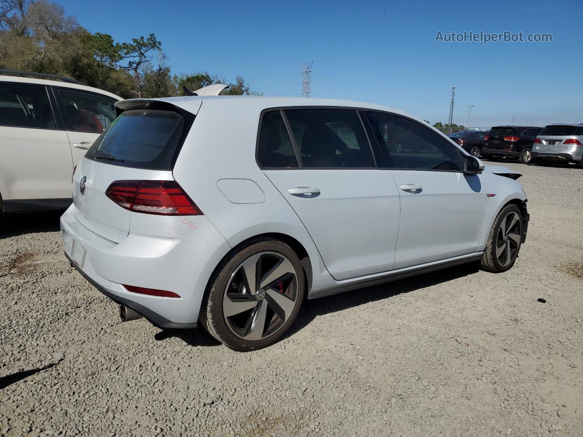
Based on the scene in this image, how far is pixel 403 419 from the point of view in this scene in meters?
2.47

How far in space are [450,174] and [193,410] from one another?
292cm

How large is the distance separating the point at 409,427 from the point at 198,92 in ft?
9.30

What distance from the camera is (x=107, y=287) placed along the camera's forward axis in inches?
110

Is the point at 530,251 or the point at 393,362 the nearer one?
the point at 393,362

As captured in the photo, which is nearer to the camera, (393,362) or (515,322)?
(393,362)

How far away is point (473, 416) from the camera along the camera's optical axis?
250 centimetres

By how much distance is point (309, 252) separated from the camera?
3.17 meters

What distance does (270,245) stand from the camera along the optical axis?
9.70ft

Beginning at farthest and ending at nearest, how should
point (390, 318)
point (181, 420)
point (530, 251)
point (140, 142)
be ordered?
point (530, 251)
point (390, 318)
point (140, 142)
point (181, 420)

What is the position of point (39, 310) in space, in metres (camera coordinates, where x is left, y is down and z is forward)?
(1.94, 0.71, 3.54)

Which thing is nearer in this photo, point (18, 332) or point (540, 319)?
point (18, 332)

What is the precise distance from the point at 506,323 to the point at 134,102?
131 inches

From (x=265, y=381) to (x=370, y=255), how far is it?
4.25 feet

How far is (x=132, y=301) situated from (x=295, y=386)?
1.09 metres

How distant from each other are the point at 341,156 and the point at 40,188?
12.8 ft

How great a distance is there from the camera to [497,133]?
20.4 meters

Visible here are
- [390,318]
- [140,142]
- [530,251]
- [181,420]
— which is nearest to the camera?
[181,420]

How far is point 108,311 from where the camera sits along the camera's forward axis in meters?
3.57

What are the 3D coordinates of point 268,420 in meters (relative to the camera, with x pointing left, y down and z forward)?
(0.12, 1.07, 2.44)

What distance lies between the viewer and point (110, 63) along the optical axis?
52.3 m

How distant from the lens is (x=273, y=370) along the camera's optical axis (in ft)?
9.50

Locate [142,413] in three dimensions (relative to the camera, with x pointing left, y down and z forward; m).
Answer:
(0.79, 1.03, 2.43)
